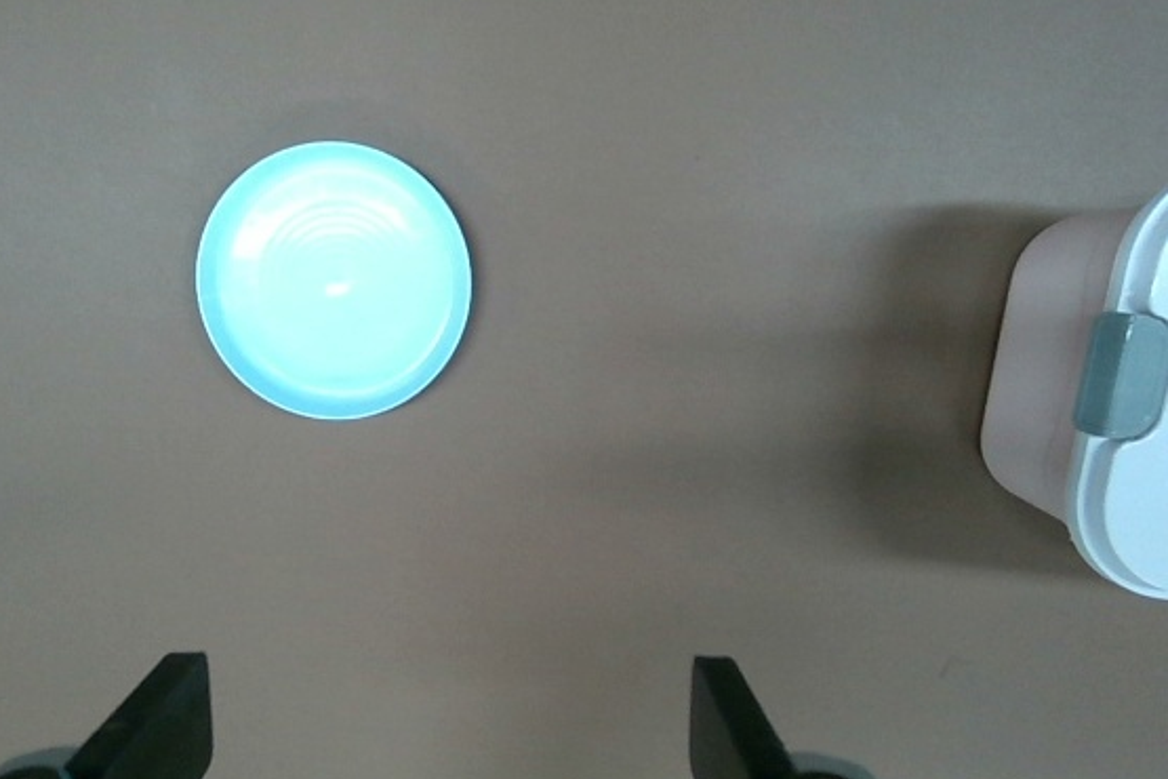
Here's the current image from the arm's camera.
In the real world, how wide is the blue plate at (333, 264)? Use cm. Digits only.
18.5
